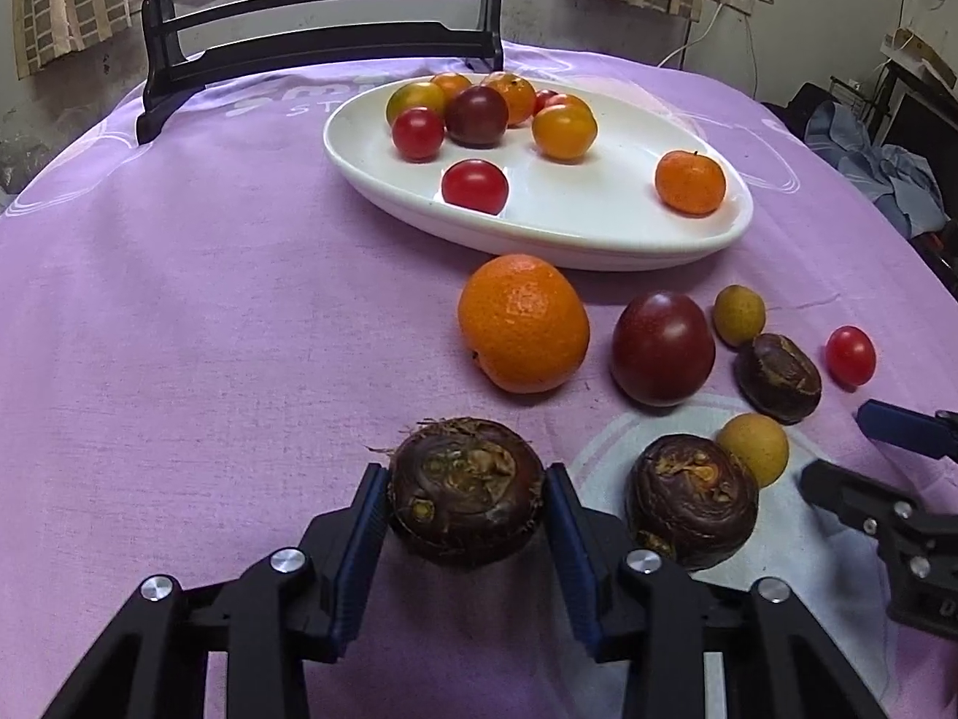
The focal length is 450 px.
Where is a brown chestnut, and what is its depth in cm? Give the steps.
Position in the image: (464, 479)
Edges: (389, 487), (540, 498)
Size in the image = sqrt((540 - 389)^2 + (498 - 487)^2) = 151 px
Physical size: about 3.8 cm
Depth = focal length * physical size / size in the image = 450 * 3.8 / 151 = 11.3 cm
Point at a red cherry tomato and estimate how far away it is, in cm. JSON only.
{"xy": [472, 183], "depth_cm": 18.3}
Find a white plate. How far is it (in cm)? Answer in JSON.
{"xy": [594, 213], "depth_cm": 22.4}
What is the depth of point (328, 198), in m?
0.223
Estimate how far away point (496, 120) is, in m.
0.251
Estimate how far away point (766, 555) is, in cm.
11.8
